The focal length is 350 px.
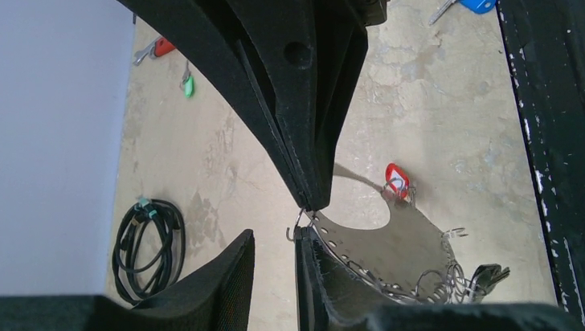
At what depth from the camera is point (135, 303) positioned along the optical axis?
55.5cm

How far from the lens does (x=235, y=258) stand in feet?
0.347

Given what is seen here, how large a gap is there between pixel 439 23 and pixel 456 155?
0.472ft

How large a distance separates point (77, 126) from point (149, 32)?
0.255 meters

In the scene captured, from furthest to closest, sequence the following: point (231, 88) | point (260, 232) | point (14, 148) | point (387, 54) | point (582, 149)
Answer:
point (14, 148) → point (260, 232) → point (387, 54) → point (582, 149) → point (231, 88)

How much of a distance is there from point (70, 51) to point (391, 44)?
0.677 metres

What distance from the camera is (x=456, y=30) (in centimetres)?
34.7

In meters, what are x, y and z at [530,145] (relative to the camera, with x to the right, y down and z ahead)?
(0.199, -0.016, 0.283)

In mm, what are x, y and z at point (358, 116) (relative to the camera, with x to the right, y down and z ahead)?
(76, -56, 394)

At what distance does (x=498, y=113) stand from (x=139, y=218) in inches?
21.96

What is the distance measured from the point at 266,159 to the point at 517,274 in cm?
30.8

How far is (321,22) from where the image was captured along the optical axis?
125mm

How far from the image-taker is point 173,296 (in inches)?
3.03

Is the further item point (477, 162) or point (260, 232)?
point (260, 232)

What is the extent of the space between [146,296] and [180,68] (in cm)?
40.4

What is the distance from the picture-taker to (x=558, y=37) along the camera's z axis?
28.8 centimetres

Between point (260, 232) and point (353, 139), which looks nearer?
point (353, 139)

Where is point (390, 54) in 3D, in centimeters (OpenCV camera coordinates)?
(11.0, -12.4, 38.7)

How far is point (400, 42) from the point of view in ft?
1.257

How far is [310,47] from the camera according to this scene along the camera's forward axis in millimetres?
98

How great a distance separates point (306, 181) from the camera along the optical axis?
141mm

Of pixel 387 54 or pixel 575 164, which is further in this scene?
pixel 387 54

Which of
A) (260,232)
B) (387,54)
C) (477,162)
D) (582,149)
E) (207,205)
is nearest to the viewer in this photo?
(582,149)
